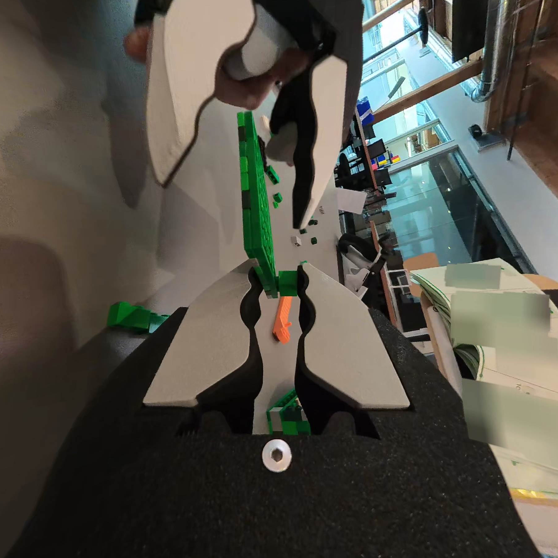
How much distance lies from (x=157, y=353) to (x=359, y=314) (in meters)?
0.069

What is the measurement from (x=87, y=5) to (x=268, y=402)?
29.5 centimetres

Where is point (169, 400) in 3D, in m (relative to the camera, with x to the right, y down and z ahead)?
(-0.028, 0.031, 0.062)

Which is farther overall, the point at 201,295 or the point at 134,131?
the point at 134,131

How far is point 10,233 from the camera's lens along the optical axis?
3.74 inches

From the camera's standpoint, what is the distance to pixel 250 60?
138 mm

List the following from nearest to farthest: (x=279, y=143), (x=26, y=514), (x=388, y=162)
(x=26, y=514) < (x=279, y=143) < (x=388, y=162)

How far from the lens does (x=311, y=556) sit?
0.037 m

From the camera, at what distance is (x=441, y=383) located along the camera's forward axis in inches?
2.64

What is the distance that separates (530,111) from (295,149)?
20.316ft

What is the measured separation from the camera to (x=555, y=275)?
3.130 meters

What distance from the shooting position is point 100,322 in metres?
0.114

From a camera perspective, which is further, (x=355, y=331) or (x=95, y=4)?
(x=95, y=4)

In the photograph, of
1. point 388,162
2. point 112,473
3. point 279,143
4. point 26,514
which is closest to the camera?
point 112,473

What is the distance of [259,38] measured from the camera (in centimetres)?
13.1

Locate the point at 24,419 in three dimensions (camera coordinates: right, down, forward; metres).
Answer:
(-0.088, 0.049, 0.086)

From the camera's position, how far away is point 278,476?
0.046 metres

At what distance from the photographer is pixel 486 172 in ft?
13.800

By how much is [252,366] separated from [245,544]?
37mm

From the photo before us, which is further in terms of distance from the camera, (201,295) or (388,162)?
(388,162)

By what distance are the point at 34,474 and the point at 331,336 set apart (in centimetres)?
11.2

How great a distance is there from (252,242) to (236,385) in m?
0.045

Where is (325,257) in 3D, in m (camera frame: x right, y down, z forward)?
(0.093, -0.042, 0.499)
